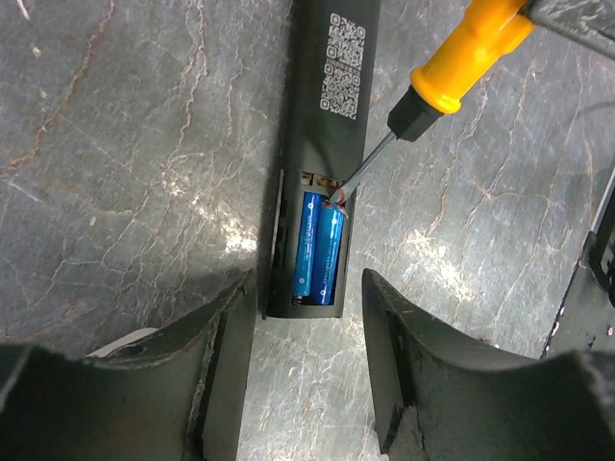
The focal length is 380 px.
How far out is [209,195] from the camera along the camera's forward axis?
0.14 m

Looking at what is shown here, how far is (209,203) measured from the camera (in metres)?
0.14

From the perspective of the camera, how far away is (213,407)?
86 mm

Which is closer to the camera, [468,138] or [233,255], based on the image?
[233,255]

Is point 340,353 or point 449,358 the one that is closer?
point 449,358

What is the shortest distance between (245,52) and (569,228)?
294 mm

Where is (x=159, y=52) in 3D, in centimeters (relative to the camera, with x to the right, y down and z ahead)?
(-5.4, -6.3, 13.2)

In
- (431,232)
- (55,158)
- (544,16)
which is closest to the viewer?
(544,16)

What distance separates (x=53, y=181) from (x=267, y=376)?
109mm

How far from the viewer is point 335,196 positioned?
160mm

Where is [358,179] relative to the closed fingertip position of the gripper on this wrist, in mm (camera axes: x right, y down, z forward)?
(21, -41, 8)

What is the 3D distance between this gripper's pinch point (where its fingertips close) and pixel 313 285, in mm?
14

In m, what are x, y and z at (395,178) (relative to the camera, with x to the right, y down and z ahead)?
(0.043, -0.028, 0.197)

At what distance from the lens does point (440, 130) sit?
0.21 metres

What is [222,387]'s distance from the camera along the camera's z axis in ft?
0.31

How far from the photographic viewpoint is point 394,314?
3.93 inches

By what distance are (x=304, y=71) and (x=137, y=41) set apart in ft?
0.20

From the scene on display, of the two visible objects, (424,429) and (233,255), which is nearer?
(424,429)

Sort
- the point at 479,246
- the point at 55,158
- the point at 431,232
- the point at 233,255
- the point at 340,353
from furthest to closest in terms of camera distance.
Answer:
the point at 479,246 > the point at 431,232 > the point at 340,353 > the point at 233,255 > the point at 55,158

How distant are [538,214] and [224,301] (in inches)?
10.20

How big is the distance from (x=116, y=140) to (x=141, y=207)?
2.4 cm

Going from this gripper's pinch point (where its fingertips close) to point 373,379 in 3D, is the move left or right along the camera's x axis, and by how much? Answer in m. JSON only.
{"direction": "right", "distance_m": 0.021}

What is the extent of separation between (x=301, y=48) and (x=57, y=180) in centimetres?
10.4

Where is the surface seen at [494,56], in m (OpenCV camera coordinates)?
(0.050, -0.048, 0.103)

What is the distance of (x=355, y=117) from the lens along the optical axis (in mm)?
165

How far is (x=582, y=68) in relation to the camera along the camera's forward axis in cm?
31.0

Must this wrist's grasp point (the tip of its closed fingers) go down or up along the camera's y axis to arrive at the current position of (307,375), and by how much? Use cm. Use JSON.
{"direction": "down", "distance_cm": 4.6}
